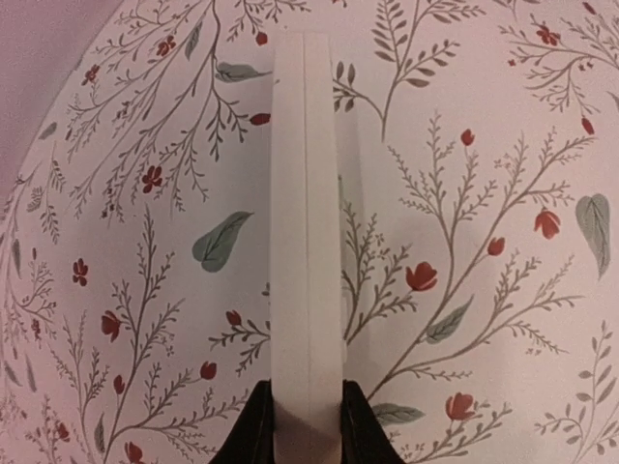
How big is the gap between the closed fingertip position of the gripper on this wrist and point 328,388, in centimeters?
1.9

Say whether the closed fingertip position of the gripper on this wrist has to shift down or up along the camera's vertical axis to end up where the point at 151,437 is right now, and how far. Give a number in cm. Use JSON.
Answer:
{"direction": "down", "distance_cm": 5.6}

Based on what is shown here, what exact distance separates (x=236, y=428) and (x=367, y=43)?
0.157 metres

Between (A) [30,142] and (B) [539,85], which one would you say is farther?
(A) [30,142]

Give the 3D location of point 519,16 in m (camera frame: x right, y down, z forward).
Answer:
(0.107, -0.106, 0.119)

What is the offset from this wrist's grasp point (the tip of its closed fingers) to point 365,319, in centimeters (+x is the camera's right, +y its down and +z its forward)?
(2.1, -1.8, 2.6)

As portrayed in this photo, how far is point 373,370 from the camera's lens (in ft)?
0.375

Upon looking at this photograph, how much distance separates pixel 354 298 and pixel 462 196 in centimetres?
5.6

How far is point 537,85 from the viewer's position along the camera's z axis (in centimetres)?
11.3

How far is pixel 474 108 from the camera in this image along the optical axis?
0.119m

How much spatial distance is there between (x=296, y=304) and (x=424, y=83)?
10.7 cm

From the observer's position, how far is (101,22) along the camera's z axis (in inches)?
8.17

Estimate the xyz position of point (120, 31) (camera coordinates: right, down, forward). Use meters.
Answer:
(-0.142, -0.149, 0.193)

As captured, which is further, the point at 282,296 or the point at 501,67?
the point at 501,67

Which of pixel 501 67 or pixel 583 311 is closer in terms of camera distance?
pixel 583 311

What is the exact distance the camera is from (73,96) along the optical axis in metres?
0.195

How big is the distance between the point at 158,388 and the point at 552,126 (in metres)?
0.216

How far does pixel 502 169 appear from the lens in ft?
0.371

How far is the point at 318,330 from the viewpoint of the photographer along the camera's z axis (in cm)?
8.1

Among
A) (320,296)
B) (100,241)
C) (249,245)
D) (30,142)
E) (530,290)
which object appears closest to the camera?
(320,296)

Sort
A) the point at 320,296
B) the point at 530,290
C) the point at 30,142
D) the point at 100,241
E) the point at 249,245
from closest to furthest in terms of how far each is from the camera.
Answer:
the point at 320,296 → the point at 530,290 → the point at 249,245 → the point at 100,241 → the point at 30,142

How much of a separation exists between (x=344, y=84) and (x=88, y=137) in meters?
0.165

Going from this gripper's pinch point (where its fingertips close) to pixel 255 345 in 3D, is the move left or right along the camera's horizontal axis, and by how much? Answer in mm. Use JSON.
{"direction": "left", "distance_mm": 21}

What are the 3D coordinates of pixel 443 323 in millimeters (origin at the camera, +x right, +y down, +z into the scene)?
(50, 35, 110)

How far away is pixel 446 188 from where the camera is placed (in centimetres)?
11.8

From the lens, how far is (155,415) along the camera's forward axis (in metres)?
0.135

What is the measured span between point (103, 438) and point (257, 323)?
133 millimetres
